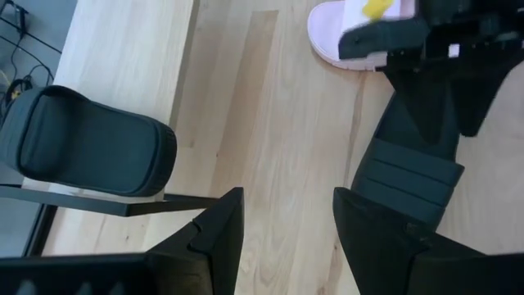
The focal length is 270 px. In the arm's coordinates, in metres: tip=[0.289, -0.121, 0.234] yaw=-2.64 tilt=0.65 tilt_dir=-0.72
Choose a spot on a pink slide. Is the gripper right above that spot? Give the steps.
Pink slide: pixel (328, 27)
Spot straight below the gripper: (320, 211)
Gap right in the picture ≈ 0.026 m
Gap up in the picture ≈ 0.259 m
Picture right, in the arm's axes = (cos(yaw), sin(yaw)) = (cos(-2.64), sin(-2.64)) = (-0.877, -0.481)
Picture up, in the arm's axes = (-sin(yaw), cos(yaw)) = (0.481, -0.877)
Move = gap right * picture right + gap up * picture up = 0.026 * (-0.877, -0.481) + 0.259 * (0.481, -0.877) = (0.102, -0.240) m
Target = tip + move = (0.289, -0.121) + (0.102, -0.240) = (0.391, -0.361) m
Length of the move = sqrt(0.102^2 + (-0.240)^2) = 0.261 m
Lined up (within 0.02 m)? 0.261 >= 0.02, so no
